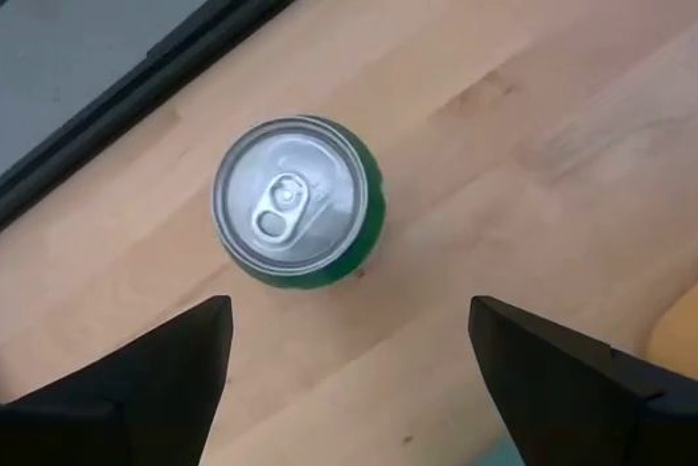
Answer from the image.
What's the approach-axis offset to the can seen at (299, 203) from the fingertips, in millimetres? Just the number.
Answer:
44
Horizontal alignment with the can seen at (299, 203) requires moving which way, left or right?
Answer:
left
